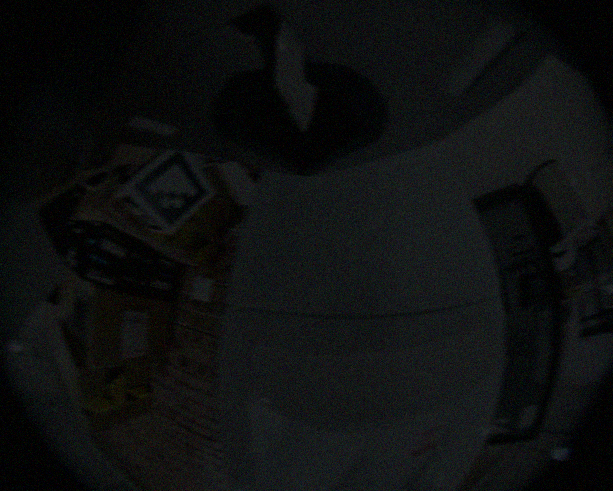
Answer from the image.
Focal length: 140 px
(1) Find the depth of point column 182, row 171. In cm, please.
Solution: Its depth is about 10.2 cm.
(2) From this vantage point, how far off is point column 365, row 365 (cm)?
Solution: Estimated at 6.9 cm.
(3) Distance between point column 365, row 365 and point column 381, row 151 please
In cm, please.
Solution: Straight line: 12.5 cm.
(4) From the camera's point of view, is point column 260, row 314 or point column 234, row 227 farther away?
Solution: Point column 234, row 227 sits farther back.
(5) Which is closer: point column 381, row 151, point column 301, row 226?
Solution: Point column 381, row 151 is the nearer one.
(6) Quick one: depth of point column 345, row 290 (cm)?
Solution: Point column 345, row 290 sits about 9.1 cm away.
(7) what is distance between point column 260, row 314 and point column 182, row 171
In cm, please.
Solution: Around 14.5 cm.
